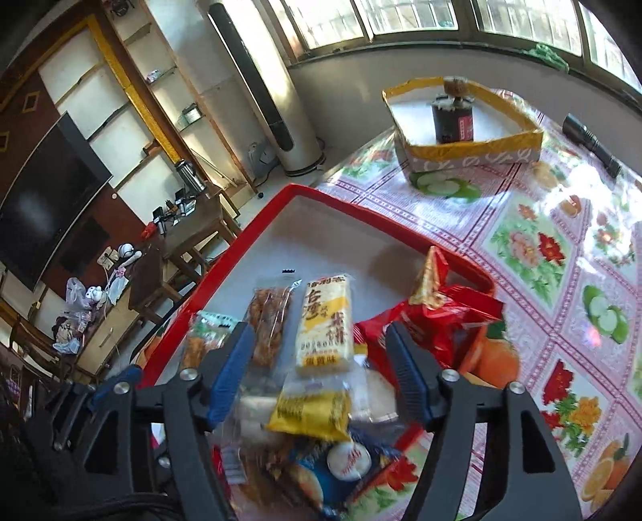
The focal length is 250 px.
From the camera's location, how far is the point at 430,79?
0.352m

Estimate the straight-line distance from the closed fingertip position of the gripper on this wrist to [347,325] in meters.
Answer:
0.018

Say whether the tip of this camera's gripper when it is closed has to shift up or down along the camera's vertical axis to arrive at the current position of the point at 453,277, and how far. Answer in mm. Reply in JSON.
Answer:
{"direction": "up", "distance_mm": 27}

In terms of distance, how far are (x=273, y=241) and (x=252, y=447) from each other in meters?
0.175

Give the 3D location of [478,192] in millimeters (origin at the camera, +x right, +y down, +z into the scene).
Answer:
(163, -73, 206)

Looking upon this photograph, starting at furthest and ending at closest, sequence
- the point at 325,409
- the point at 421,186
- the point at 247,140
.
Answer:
the point at 247,140 > the point at 421,186 > the point at 325,409

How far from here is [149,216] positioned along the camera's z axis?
1591 millimetres

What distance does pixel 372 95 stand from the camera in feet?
4.078

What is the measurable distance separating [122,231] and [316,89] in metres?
1.833

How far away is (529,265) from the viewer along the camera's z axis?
0.527ft

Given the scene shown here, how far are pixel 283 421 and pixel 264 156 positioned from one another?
220.1 centimetres

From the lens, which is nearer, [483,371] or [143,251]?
[483,371]

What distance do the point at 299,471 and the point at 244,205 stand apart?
2.032 m

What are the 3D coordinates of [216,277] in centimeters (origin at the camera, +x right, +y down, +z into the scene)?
(-9.3, 1.2, 21.4)

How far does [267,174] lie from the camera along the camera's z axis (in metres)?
2.102

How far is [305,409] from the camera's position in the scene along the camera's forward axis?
11.3 centimetres

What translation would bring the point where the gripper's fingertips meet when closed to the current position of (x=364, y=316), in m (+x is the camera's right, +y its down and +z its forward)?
(0.033, 0.002, 0.047)

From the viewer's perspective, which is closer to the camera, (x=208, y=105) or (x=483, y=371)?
(x=483, y=371)

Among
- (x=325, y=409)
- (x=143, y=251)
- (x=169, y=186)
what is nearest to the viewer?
(x=325, y=409)

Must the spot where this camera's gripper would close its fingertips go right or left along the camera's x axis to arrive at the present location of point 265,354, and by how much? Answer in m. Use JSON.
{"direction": "left", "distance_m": 0.039}

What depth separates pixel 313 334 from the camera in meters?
0.137

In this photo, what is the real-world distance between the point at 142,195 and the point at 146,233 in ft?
1.001

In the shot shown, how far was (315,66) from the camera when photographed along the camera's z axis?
1.315m

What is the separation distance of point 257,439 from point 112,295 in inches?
74.99

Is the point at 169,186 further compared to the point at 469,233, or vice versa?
the point at 169,186

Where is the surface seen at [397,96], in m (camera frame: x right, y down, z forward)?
(0.155, -0.328, 0.382)

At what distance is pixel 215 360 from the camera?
0.272 feet
